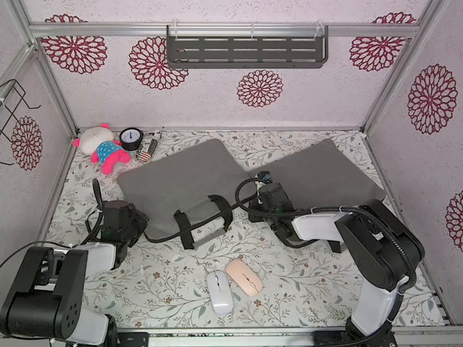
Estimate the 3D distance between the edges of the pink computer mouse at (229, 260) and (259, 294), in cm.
12.1
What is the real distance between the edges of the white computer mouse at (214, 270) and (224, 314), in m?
0.112
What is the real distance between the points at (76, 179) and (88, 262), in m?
0.638
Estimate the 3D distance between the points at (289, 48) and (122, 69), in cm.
56.0
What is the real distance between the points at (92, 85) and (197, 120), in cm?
41.6
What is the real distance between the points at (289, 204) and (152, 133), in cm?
61.1
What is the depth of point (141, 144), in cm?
115.2
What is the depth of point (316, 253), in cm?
91.6
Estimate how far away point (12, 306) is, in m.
0.444
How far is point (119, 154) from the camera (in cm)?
108.5
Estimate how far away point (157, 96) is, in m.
1.162
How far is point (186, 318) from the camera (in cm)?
80.5
